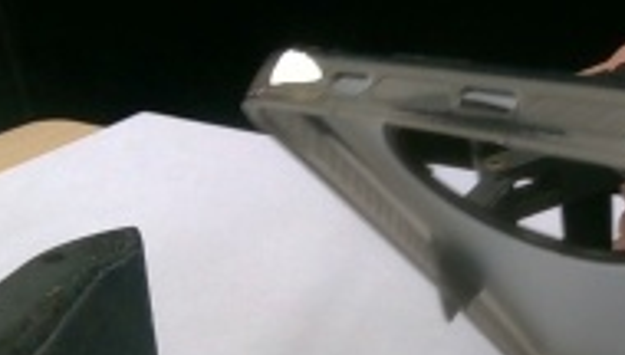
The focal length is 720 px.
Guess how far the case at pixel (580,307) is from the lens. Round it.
I'd say 0.16 m.
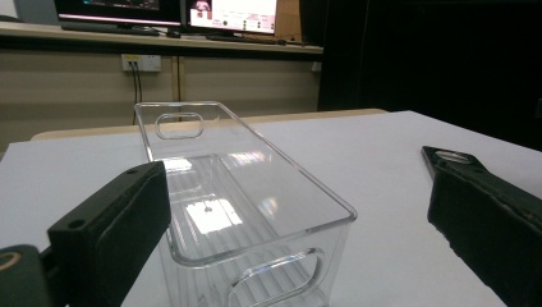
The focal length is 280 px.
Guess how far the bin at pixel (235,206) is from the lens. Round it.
I'd say 0.28 m.
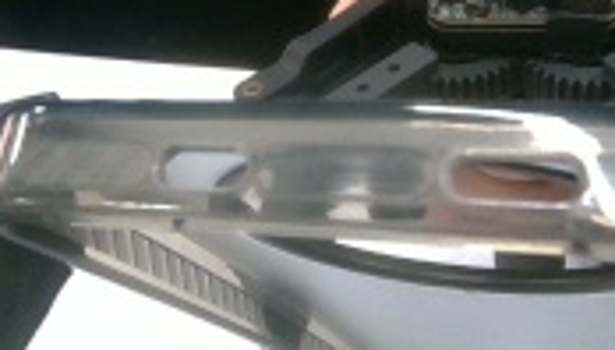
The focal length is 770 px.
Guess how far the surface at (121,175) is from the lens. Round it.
I'd say 0.07 m.
